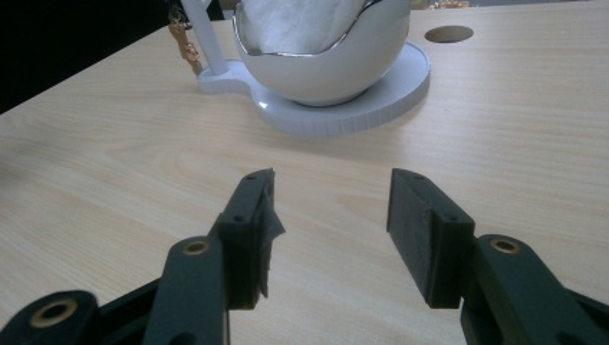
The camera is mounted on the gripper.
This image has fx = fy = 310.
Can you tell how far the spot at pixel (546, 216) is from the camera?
about 15.8 cm
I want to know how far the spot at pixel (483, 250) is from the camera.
about 6.5 cm
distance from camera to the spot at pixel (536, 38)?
about 28.5 cm
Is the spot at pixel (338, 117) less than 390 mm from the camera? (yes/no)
yes
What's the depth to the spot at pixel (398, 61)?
about 28.6 cm
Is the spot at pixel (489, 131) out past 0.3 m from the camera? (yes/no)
no
